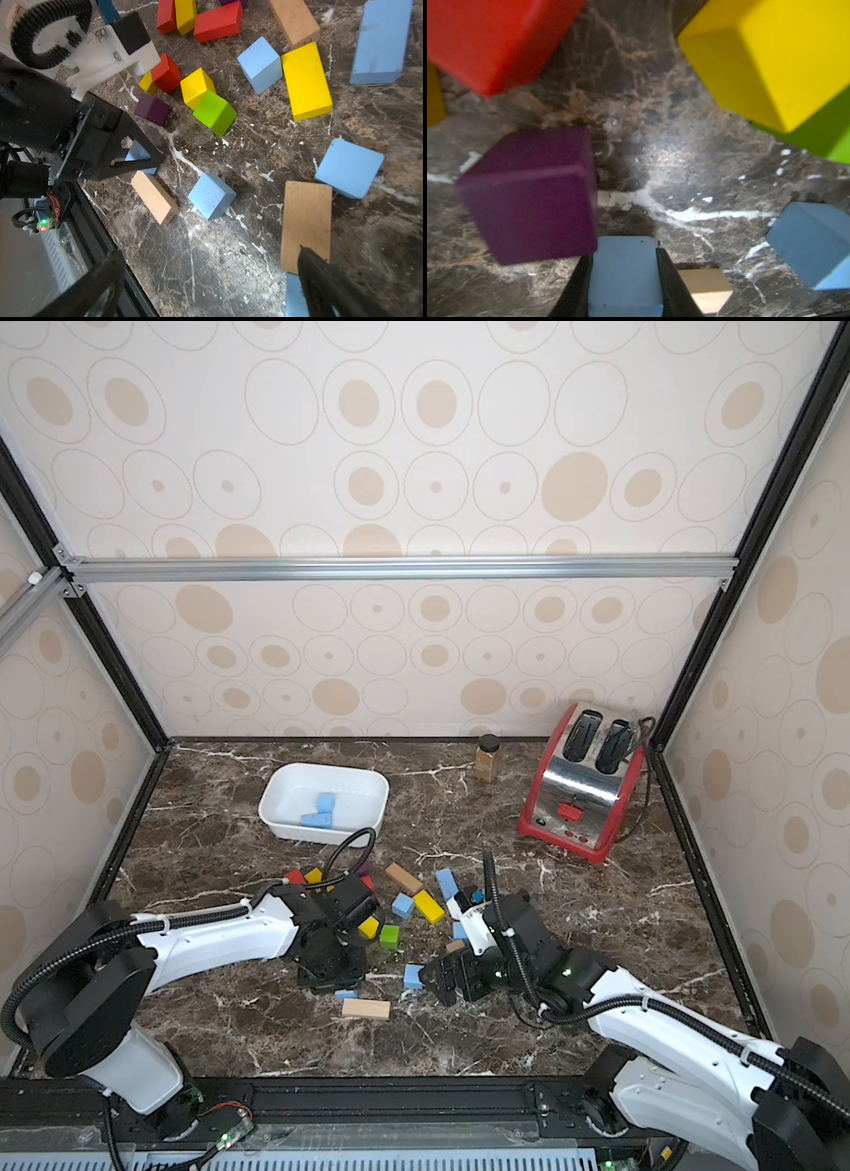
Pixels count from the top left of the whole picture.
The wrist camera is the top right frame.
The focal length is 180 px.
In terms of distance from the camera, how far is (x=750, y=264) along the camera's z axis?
0.443 feet

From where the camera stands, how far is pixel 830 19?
0.037 metres

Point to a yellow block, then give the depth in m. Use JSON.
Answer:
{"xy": [778, 60], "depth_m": 0.038}

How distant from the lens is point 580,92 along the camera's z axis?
5.9cm

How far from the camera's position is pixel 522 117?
0.192 ft

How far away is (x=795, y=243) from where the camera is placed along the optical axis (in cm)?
10.5

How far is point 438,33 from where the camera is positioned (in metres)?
0.024

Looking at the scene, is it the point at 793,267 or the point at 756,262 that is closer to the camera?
the point at 793,267

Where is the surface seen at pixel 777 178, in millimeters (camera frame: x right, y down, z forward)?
(72, 10, 99)

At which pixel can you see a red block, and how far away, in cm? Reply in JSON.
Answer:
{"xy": [477, 41], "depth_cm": 2.6}

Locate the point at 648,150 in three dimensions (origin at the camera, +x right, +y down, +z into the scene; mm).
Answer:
(4, -3, 75)

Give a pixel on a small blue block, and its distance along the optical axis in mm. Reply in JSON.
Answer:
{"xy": [624, 274], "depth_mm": 75}

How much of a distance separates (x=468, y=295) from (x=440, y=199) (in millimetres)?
66

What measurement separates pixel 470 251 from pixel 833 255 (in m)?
0.172

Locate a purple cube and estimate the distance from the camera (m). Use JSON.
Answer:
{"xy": [531, 192], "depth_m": 0.039}

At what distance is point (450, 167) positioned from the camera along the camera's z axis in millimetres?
60

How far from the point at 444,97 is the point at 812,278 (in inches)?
6.78

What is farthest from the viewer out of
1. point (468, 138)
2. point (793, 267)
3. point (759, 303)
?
point (759, 303)

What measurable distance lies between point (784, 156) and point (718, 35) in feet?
0.260

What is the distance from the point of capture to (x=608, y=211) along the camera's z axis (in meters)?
0.085

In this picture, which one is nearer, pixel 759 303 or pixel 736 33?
pixel 736 33
